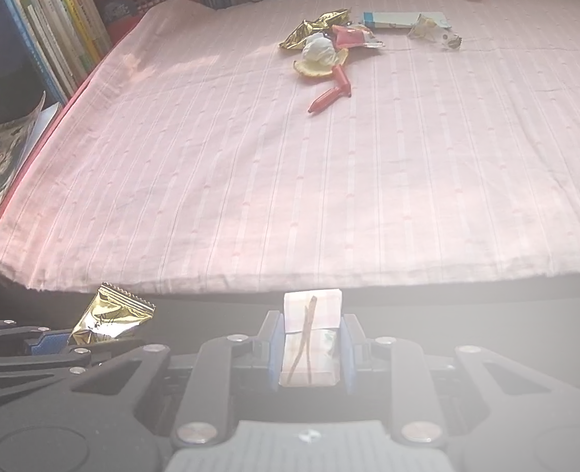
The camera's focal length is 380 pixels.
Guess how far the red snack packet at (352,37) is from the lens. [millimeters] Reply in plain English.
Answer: The red snack packet at (352,37) sits about 416 mm away.
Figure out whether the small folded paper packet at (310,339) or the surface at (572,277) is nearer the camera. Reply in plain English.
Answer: The small folded paper packet at (310,339), by the look of it.
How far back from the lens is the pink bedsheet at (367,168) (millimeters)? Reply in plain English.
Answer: About 325 mm.
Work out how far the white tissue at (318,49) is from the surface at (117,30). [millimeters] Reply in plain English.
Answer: It comes to 532 mm.
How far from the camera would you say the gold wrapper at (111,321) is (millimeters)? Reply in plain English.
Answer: 212 mm or so.
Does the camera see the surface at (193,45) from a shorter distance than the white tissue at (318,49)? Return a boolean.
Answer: False
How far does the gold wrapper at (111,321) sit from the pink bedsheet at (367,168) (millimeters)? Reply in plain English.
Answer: approx 235 mm
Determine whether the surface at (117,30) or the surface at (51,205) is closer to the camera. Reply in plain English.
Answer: The surface at (51,205) is nearer.
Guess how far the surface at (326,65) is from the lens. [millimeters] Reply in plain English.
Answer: Looks like 420 mm.
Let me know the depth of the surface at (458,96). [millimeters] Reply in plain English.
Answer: Depth: 355 mm.
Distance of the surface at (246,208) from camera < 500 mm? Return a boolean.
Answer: True
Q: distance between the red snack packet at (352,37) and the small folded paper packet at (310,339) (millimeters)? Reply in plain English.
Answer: 398 mm or so.
